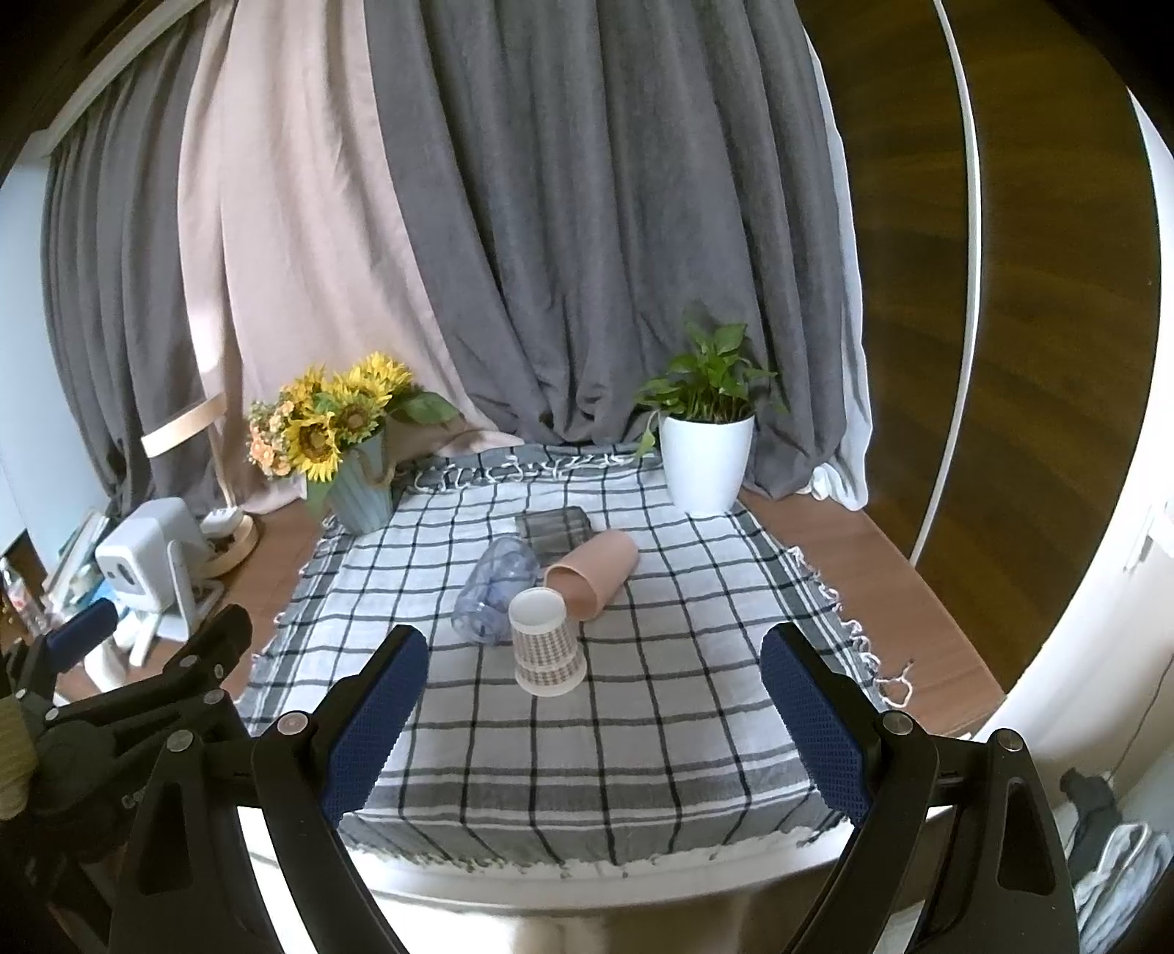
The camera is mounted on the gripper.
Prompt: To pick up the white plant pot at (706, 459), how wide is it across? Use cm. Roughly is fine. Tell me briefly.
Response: Looks like 12 centimeters.

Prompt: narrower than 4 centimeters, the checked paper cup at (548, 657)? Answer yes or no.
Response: No

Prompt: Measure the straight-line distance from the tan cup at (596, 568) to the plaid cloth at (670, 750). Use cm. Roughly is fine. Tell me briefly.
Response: approx 21 centimeters

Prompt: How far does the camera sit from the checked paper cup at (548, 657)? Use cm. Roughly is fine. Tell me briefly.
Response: 39 centimeters.

